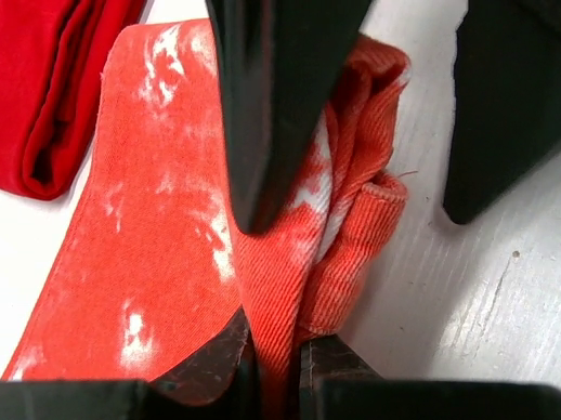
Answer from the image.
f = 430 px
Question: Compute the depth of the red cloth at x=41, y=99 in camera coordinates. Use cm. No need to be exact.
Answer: Maybe 27 centimeters.

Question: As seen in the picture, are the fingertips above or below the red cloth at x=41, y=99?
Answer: In the picture, the fingertips are below the red cloth at x=41, y=99.

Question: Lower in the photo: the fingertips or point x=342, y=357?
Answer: Point x=342, y=357 is lower in the photo.

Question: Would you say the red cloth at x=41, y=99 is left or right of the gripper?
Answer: The red cloth at x=41, y=99? left.

